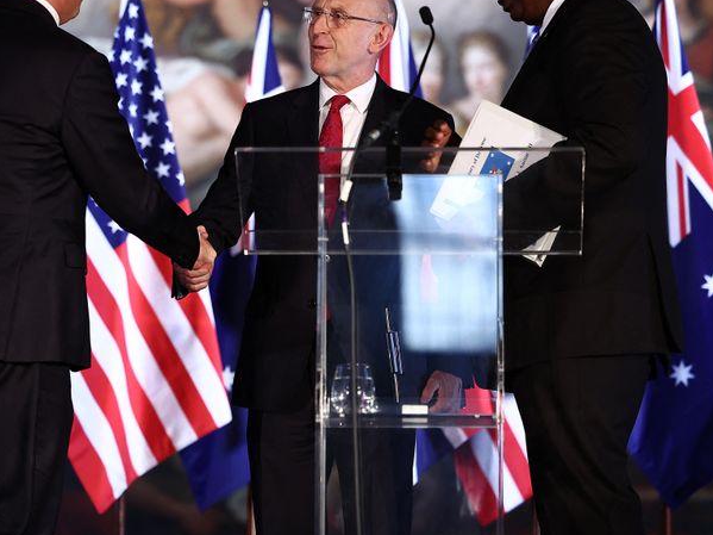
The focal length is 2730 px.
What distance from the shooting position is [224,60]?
11363 mm

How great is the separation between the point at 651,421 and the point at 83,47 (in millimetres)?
3674

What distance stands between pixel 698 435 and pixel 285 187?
3.95m

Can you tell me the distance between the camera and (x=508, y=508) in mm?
9595

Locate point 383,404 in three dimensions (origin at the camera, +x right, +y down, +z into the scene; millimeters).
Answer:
(53, 263, 5256)

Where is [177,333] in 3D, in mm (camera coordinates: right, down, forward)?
(-613, 225, 9387)

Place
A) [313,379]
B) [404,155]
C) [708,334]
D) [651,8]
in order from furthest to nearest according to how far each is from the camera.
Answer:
[651,8] → [708,334] → [313,379] → [404,155]

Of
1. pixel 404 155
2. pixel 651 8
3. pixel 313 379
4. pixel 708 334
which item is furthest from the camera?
pixel 651 8

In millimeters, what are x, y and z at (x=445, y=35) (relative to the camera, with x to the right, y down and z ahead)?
(369, -959, 11291)

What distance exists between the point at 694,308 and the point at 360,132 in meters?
2.22

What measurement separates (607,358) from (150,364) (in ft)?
11.9

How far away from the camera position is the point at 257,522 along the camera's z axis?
700 centimetres

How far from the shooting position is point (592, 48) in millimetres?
6104

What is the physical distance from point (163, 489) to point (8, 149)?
16.6ft

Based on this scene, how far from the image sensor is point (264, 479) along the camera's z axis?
702 cm

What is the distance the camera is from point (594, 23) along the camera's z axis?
20.1 ft

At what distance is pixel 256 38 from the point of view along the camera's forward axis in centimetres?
1008

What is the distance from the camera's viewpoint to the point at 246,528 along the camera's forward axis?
33.0 feet

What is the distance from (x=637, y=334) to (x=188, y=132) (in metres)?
5.57

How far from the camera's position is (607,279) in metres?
6.00

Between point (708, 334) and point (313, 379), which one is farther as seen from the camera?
point (708, 334)

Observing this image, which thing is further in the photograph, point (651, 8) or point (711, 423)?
point (651, 8)

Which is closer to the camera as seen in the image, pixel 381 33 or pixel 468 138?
pixel 468 138
